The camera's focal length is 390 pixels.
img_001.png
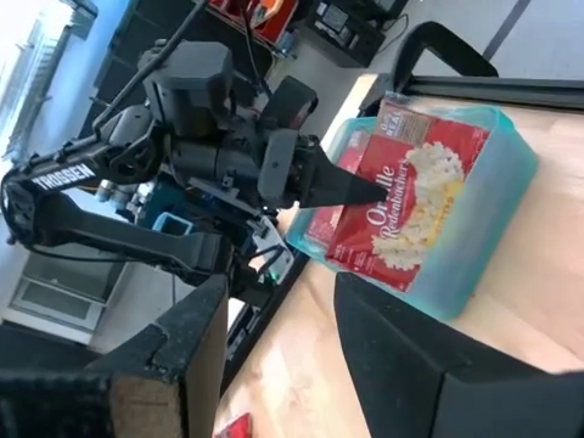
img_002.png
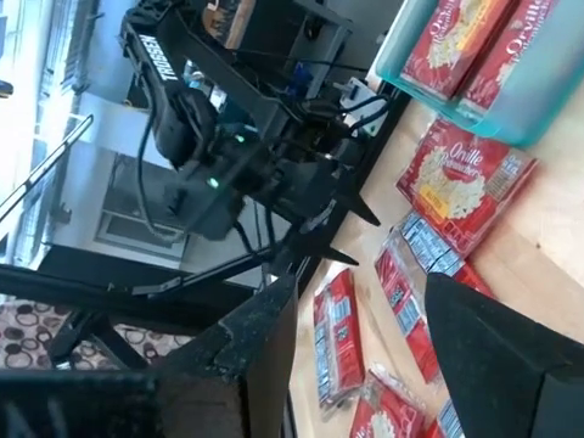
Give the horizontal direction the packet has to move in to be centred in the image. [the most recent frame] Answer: left
